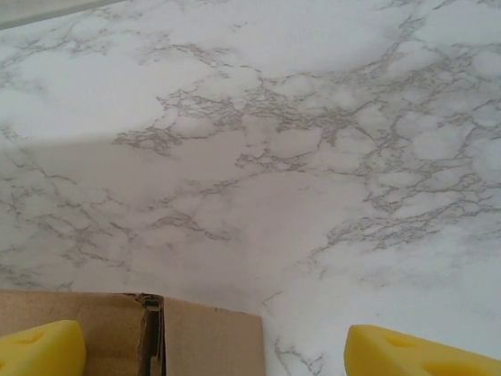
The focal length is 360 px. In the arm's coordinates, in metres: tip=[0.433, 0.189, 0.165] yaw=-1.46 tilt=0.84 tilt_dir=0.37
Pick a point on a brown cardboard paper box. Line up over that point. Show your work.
Brown cardboard paper box: at (169, 358)
Where the gripper would land: (280, 341)
Offset right in the image ≈ -0.015 m
Offset up in the image ≈ -0.004 m
Image right, in the arm's axes = (cos(yaw), sin(yaw)) = (cos(-1.46), sin(-1.46)) = (0.111, -0.994)
Image up, in the arm's axes = (-sin(yaw), cos(yaw)) = (0.994, 0.111)
Move = offset right × image right + offset up × image up = -0.015 × (0.111, -0.994) + (-0.004) × (0.994, 0.111) = (-0.006, 0.014) m
Goal = tip + move = (0.433, 0.189) + (-0.006, 0.014) = (0.427, 0.203) m
Length of the move = √((-0.006)² + 0.014²) = 0.015 m
Lined up before the move (within 0.02 m)? 0.015 < 0.02, so yes
